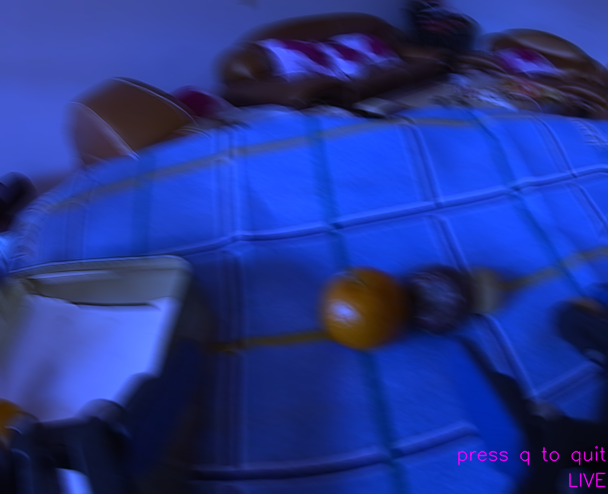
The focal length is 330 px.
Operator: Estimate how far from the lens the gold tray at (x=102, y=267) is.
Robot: ~19.5 centimetres
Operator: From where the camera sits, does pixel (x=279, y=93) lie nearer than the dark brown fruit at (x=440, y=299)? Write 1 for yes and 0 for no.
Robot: 0
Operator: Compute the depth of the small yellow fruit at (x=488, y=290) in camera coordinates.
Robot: ~16.8 centimetres
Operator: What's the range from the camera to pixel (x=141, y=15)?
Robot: ~166.3 centimetres
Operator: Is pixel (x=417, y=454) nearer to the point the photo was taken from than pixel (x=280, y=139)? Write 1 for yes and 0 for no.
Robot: 1
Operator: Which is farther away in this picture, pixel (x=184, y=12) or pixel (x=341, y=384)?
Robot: pixel (x=184, y=12)
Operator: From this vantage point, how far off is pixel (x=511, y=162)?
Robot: ~23.7 centimetres
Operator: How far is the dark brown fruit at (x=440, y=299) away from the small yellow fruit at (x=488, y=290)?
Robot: ~3.2 centimetres
